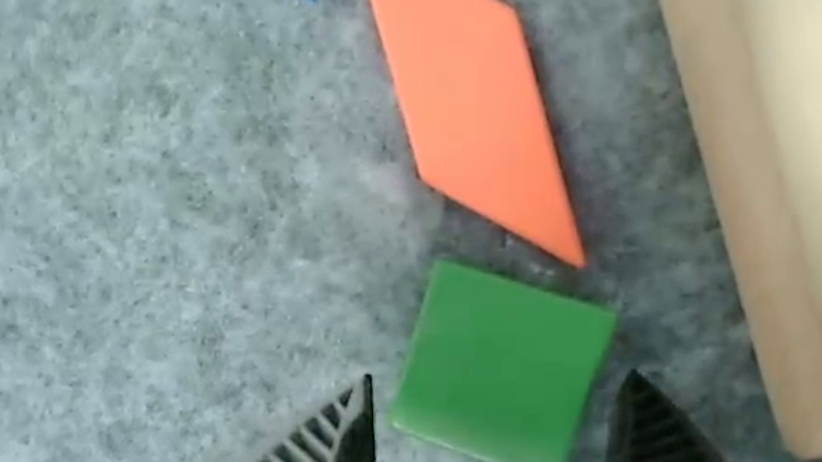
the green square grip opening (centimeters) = 3
